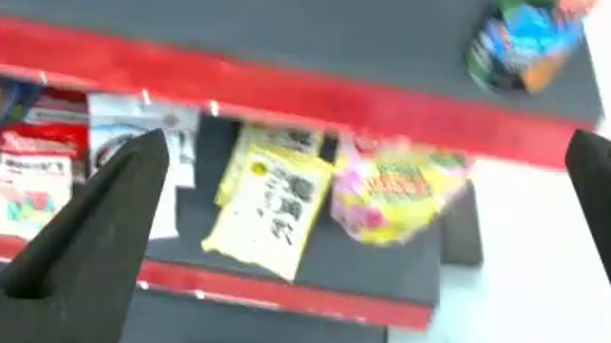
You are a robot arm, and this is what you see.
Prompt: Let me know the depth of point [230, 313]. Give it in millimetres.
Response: 1098 mm

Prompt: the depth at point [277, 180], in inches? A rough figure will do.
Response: 31 in

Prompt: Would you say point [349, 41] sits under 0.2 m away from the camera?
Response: nope

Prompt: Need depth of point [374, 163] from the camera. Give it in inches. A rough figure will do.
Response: 26 in

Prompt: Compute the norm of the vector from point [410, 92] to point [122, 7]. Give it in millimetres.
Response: 213 mm

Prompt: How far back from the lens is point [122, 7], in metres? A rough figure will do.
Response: 0.38 m

